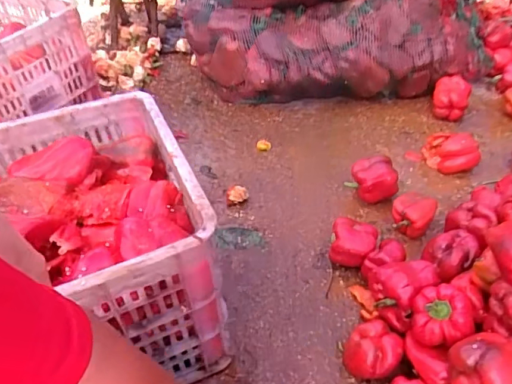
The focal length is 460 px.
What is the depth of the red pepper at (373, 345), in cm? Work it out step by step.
Edges: (342, 352), (403, 351)
Physical size ≈ 8.9 cm
Size in pixels = √((403 - 342)² + (352 - 351)²) = 61 px
Depth = focal length × physical size / size in pixels = 460 × 8.9 / 61 = 67.1 cm
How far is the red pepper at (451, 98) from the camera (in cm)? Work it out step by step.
Edges: (452, 75), (452, 121)
Physical size ≈ 11.6 cm
Size in pixels = 121 - 75 = 46 px
Depth = focal length × physical size / size in pixels = 460 × 11.6 / 46 = 116.0 cm
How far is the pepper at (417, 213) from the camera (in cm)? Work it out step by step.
Edges: (413, 192), (413, 239)
Physical size ≈ 8.8 cm
Size in pixels = 239 - 192 = 47 px
Depth = focal length × physical size / size in pixels = 460 × 8.8 / 47 = 86.1 cm
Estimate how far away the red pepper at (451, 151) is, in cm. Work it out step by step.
Edges: (422, 153), (481, 153)
Physical size ≈ 12.9 cm
Size in pixels = 481 - 422 = 59 px
Depth = focal length × physical size / size in pixels = 460 × 12.9 / 59 = 100.6 cm
